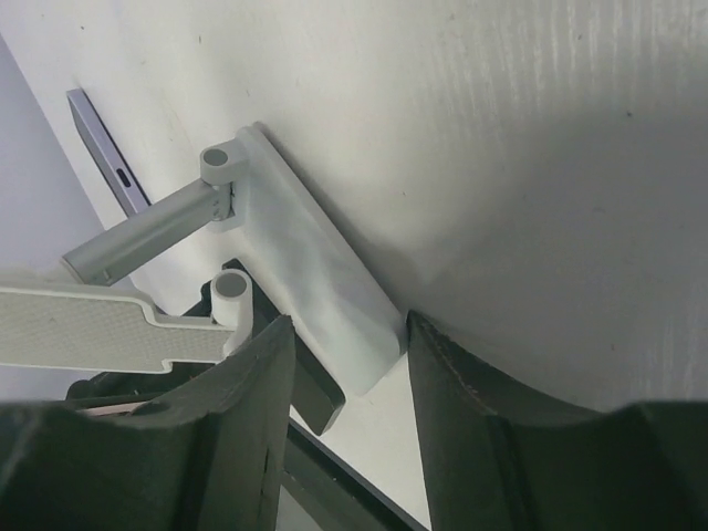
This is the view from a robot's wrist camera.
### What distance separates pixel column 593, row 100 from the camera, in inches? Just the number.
3.0

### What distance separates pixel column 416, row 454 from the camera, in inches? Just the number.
7.8

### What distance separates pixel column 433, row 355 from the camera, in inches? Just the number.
4.1

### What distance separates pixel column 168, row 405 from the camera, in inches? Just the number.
3.0

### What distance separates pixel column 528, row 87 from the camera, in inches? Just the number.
3.3

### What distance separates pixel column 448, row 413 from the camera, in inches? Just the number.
3.4

